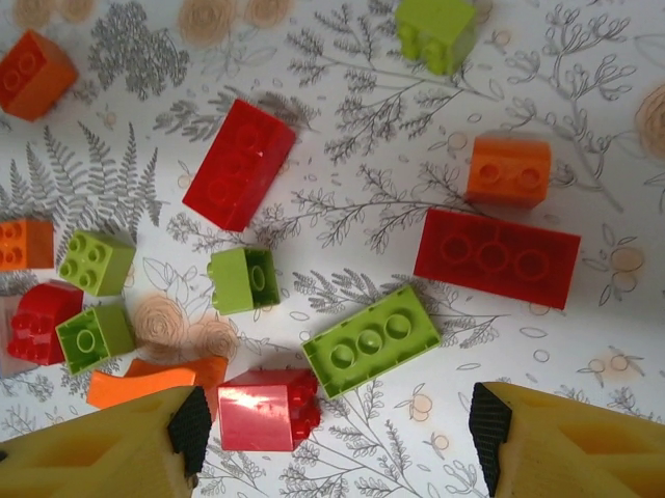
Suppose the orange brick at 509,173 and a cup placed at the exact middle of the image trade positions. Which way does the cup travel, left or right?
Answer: right
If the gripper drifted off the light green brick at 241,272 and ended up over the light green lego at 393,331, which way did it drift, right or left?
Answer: right
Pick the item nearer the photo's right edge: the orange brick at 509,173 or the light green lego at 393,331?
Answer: the orange brick
